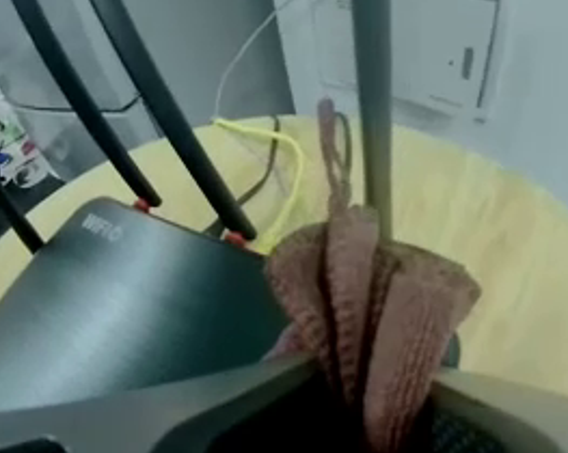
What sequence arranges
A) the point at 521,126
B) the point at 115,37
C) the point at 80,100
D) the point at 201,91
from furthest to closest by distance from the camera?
the point at 201,91
the point at 521,126
the point at 80,100
the point at 115,37

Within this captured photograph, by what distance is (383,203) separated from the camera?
0.400 feet

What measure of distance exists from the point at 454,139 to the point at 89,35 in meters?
0.611

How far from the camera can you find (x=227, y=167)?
296 mm

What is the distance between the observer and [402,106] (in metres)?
0.520

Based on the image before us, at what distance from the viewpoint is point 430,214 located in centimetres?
21.4

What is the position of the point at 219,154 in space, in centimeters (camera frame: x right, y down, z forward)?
(-6.3, -6.8, 31.2)

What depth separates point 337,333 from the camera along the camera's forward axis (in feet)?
0.293

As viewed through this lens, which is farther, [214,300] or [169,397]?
[214,300]

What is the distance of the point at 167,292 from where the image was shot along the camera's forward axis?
6.52 inches

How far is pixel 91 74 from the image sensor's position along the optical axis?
1.560ft

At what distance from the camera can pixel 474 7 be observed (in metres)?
0.322

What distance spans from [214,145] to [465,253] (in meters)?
0.251

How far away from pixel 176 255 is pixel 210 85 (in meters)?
0.597

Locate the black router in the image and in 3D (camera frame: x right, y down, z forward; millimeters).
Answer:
(93, 294), at (-105, 38, 176)

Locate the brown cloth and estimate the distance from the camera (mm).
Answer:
(370, 294), 88 mm

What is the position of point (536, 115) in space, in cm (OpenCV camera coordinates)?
(37.9, -16.8, 37.8)

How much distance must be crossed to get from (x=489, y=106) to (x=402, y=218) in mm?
345

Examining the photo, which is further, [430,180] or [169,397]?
[430,180]
